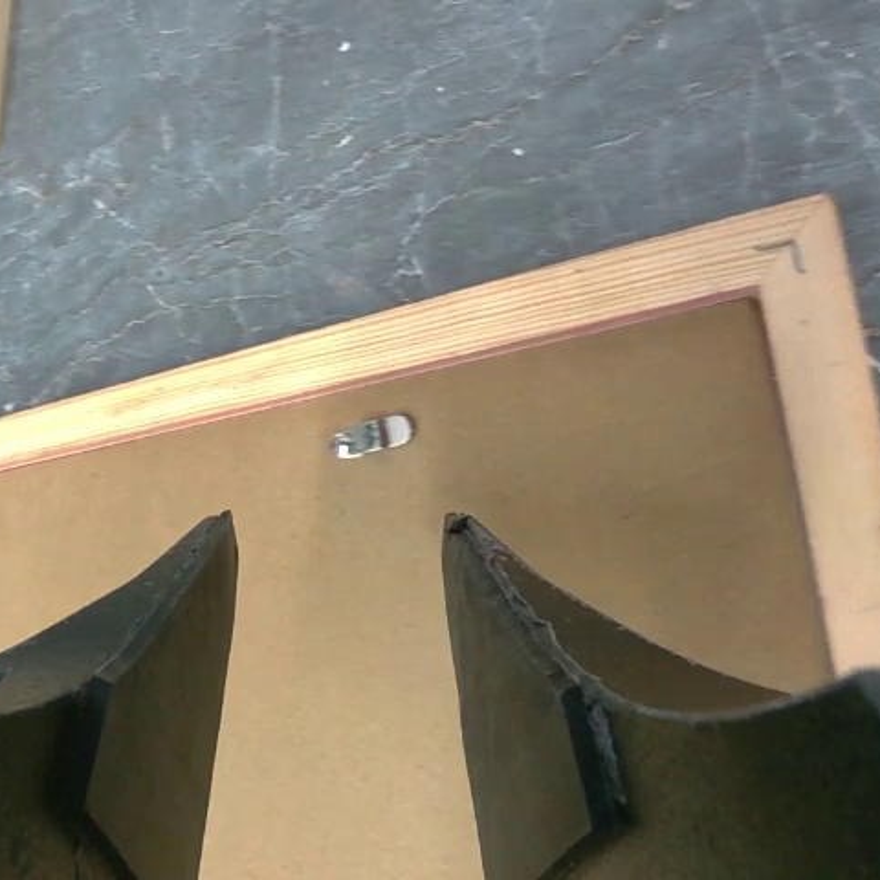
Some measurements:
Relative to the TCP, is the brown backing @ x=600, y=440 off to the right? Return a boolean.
true
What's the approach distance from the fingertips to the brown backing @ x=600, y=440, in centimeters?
I'd say 3.3 cm.
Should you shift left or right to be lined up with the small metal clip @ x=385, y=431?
It's right for the small metal clip @ x=385, y=431.
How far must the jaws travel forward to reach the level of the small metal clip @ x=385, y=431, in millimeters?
Looks like 54 mm.
